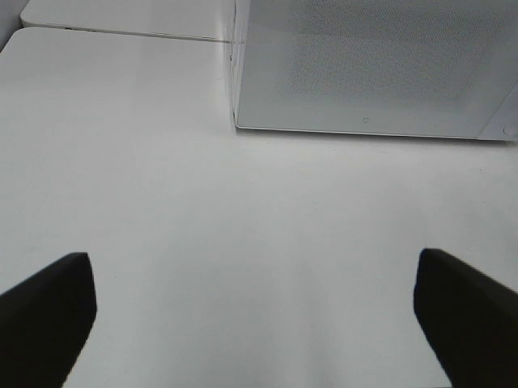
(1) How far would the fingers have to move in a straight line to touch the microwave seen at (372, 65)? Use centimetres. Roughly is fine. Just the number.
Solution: 42
